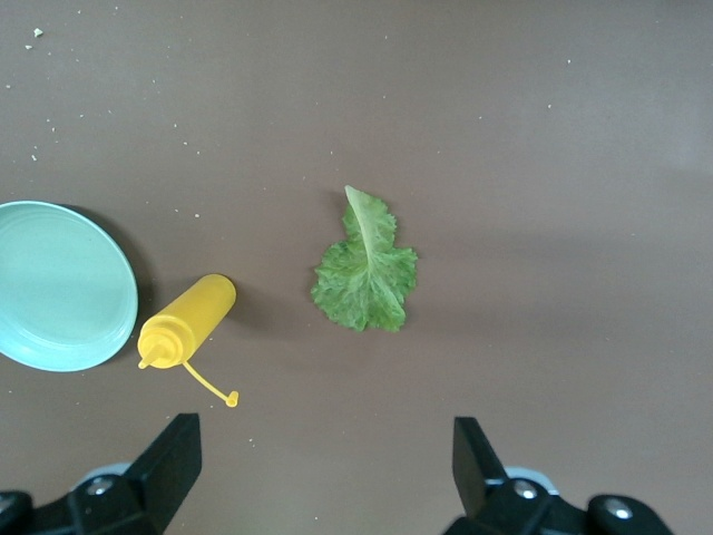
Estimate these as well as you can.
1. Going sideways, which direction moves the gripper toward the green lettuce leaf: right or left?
Right
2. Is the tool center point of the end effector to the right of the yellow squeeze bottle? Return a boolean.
True
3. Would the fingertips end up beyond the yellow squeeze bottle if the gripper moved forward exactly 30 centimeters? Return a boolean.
True
